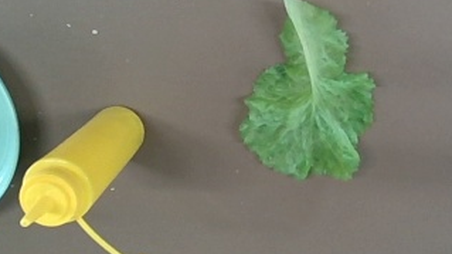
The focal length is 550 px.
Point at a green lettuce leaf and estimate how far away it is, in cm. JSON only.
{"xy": [308, 105], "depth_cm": 47.4}
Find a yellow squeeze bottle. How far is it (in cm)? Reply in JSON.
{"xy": [63, 183], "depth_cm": 35.5}
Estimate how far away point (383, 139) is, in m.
0.505
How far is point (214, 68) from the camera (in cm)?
48.5
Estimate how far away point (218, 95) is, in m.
0.492
